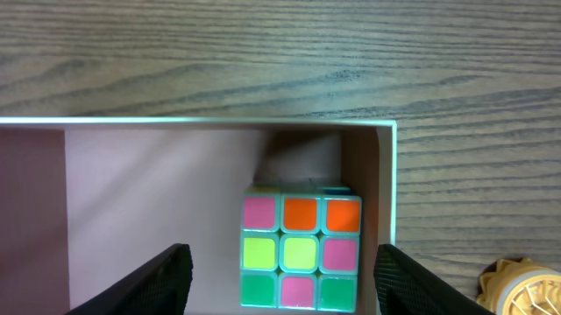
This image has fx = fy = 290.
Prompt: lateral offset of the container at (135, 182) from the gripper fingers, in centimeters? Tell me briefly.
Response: 9.8cm to the left.

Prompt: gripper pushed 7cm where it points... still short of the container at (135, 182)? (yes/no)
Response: Yes.

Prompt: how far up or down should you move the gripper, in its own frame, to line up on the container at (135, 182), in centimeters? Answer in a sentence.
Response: Move the gripper 2.5cm down.

